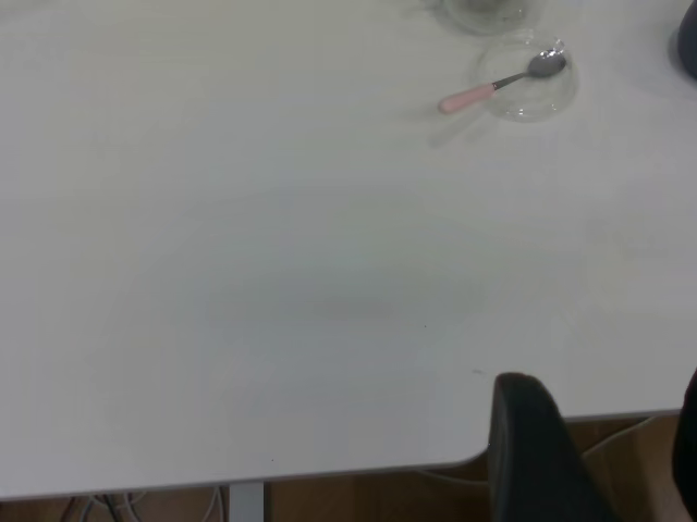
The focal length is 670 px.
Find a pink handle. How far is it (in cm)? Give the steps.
Location: (461, 100)
Edges: (438, 109), (493, 87)
Size in pixels = sqrt((493 - 438)^2 + (109 - 87)^2) = 59 px
Physical size ≈ 5.1 cm
Depth = focal length * physical size / size in pixels = 670 * 5.1 / 59 = 57.9 cm
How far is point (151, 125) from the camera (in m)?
0.571
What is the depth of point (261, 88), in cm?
58.6
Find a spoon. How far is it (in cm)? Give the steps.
Location: (548, 64)
Edges: (443, 113), (563, 56)
Size in pixels = sqrt((563 - 443)^2 + (113 - 56)^2) = 133 px
Physical size ≈ 12.2 cm
Depth = focal length * physical size / size in pixels = 670 * 12.2 / 133 = 61.5 cm
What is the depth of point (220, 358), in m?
0.483
